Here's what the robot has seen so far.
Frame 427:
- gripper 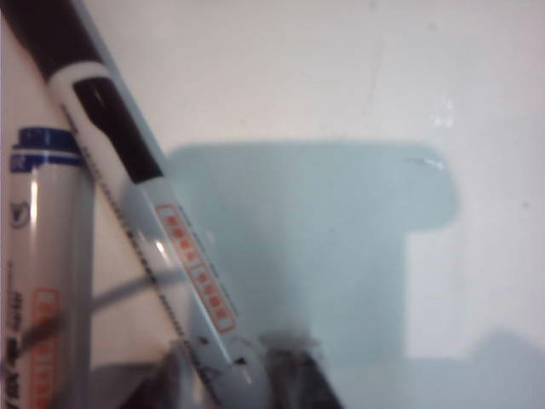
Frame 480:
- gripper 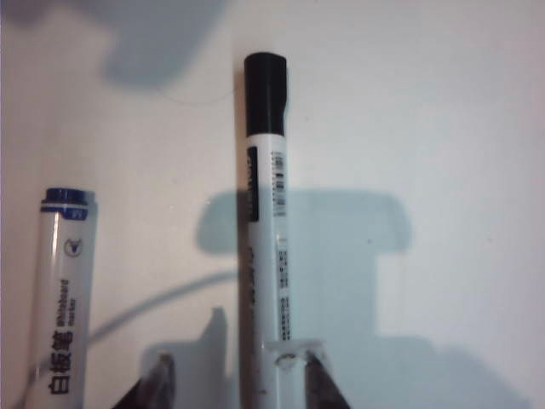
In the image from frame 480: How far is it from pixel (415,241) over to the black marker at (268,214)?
About 2.5 inches
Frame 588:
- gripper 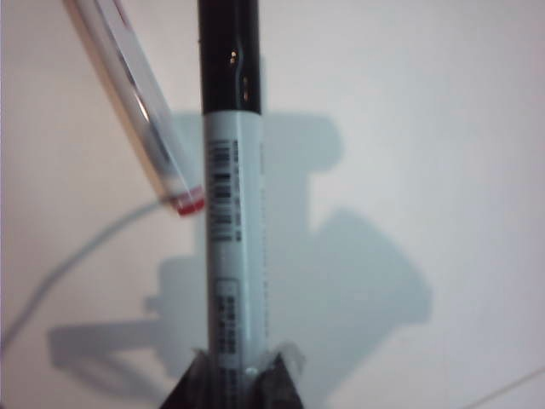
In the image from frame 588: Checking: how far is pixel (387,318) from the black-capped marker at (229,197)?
About 6.3 inches
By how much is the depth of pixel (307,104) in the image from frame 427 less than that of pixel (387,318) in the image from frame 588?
4.4 inches
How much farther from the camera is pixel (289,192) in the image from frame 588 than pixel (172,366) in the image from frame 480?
1.7 inches
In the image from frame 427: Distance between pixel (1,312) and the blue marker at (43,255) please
About 0.8 inches
